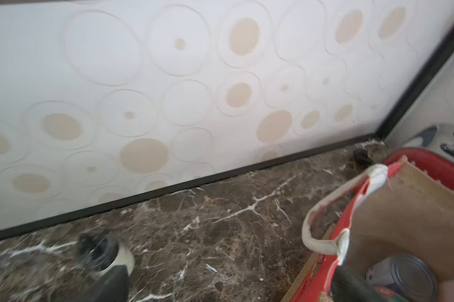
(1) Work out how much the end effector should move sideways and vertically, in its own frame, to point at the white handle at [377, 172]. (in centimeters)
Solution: Move the gripper 20.5 centimeters right and 6.0 centimeters down.
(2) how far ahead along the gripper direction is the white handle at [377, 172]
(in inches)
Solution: About 7.4 inches, forward only.
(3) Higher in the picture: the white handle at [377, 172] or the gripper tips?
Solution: The white handle at [377, 172] is higher in the picture.
